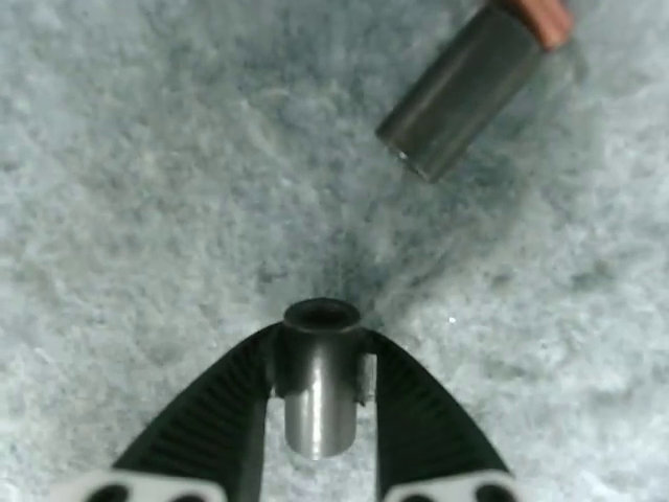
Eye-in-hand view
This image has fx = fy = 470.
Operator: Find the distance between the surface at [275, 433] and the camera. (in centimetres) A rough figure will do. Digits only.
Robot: 13
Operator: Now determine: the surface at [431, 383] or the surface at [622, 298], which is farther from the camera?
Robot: surface at [622, 298]
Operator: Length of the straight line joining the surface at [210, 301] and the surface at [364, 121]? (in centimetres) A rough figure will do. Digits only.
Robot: 6
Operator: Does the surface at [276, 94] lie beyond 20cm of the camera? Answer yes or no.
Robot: no
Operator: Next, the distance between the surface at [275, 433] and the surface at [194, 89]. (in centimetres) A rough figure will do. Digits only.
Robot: 9
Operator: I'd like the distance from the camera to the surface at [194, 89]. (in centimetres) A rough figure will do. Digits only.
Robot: 11
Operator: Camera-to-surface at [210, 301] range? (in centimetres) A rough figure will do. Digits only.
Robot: 12
